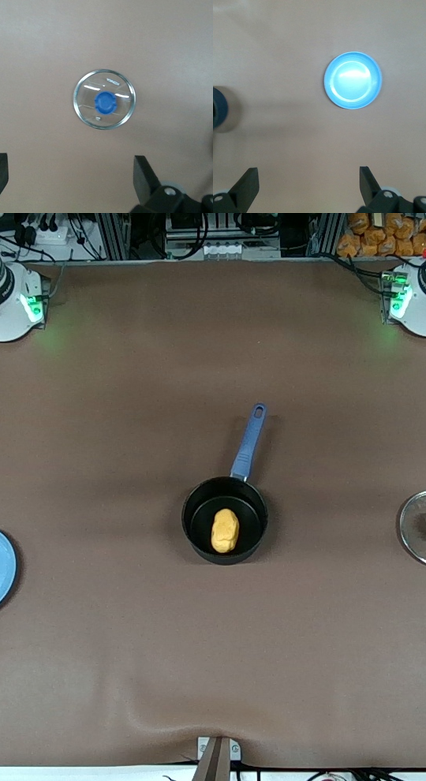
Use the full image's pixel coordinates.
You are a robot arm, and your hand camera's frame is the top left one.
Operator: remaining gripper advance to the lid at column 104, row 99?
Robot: 39 cm.
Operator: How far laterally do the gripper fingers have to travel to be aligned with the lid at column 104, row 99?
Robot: 6 cm right.
